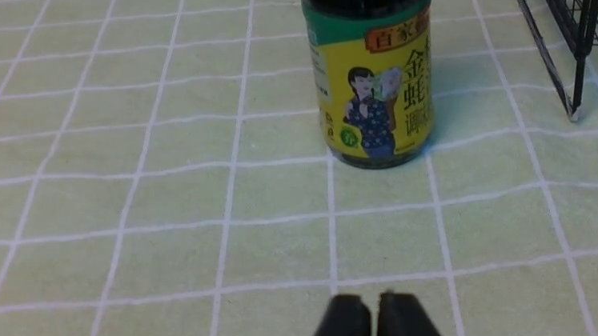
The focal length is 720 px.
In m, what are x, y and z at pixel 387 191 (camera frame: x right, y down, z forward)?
(0.041, 0.011, 0.332)

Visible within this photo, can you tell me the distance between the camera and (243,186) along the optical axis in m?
0.349

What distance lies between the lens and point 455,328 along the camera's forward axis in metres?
0.273

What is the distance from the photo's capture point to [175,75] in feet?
1.409

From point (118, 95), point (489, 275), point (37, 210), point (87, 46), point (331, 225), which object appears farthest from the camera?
point (87, 46)

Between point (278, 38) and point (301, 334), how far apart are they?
0.220 meters

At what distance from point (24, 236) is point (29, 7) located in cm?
22.9

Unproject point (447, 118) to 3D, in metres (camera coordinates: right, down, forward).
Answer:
(0.076, -0.026, 0.367)

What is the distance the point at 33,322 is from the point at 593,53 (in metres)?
0.312

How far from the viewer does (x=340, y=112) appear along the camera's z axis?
12.90 inches

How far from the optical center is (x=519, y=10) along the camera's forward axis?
435 millimetres

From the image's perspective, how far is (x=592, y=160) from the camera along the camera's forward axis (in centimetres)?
32.8

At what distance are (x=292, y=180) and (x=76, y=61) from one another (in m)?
0.184

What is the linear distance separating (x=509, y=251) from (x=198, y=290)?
13.0 centimetres

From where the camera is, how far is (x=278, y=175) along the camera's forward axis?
0.351 metres

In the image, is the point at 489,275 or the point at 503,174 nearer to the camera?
the point at 489,275

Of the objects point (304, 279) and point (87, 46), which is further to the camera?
point (87, 46)

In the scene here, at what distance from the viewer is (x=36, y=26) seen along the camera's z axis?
0.493 meters

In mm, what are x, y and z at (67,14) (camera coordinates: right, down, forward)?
(-154, -103, 501)

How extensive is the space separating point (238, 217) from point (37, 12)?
0.862 feet

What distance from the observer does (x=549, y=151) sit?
337 millimetres

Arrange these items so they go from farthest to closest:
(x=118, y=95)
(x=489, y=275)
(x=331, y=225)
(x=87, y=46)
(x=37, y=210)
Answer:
(x=87, y=46) → (x=118, y=95) → (x=37, y=210) → (x=331, y=225) → (x=489, y=275)

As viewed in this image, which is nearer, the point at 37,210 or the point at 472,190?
the point at 472,190
